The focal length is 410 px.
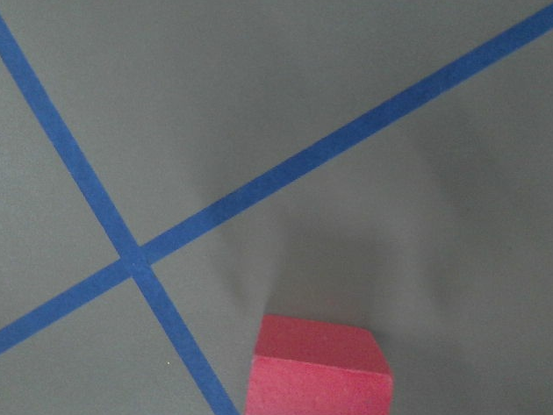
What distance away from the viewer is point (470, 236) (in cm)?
18.5

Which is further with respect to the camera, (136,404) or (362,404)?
(136,404)

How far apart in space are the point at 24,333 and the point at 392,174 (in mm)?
190

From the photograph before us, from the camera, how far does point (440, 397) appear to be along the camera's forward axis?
0.19m

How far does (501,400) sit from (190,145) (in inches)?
7.34

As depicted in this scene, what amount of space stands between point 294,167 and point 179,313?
87mm

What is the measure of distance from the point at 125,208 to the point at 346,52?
0.407 feet

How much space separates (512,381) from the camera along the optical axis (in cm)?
18.7

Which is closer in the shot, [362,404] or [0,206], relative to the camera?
[362,404]

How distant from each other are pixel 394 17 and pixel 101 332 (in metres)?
0.20

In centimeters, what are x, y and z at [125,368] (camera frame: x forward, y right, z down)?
(19.4, -7.2, 7.7)

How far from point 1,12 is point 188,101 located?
0.318 feet

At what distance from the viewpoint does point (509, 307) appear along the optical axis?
0.18 metres

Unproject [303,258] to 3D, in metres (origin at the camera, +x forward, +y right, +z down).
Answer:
(0.188, 0.012, 0.024)

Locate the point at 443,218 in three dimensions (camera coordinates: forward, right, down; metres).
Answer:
(0.185, 0.076, 0.005)

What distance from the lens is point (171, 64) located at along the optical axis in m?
0.19

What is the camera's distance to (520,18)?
0.18m

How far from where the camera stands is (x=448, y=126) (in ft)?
0.60

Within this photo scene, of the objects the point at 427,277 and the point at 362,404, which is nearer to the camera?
the point at 362,404

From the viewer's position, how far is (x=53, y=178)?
191mm

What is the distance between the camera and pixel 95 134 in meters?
0.19
